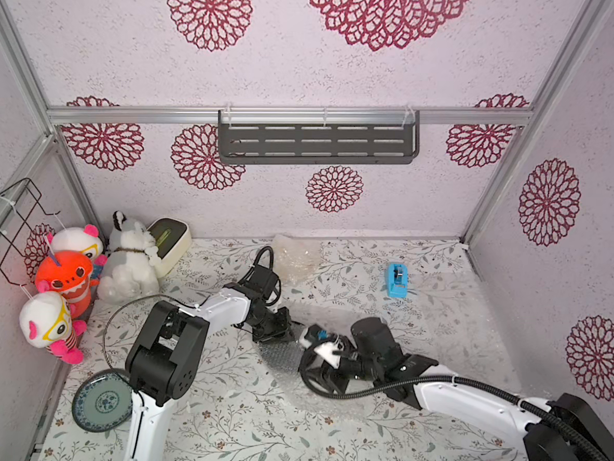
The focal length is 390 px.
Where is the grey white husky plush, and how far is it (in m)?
(130, 274), 1.003 m
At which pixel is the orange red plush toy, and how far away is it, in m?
(66, 274), 0.907 m
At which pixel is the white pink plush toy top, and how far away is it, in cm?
(86, 239), 96.0 cm
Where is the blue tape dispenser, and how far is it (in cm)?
(398, 275), 110.4 cm
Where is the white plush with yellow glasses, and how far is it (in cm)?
(46, 321), 81.9 cm
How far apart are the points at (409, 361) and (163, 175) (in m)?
0.82
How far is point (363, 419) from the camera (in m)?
0.86
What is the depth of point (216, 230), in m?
1.27
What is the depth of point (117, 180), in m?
1.11
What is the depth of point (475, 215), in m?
1.20
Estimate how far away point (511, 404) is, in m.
0.50
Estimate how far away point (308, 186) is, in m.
1.15
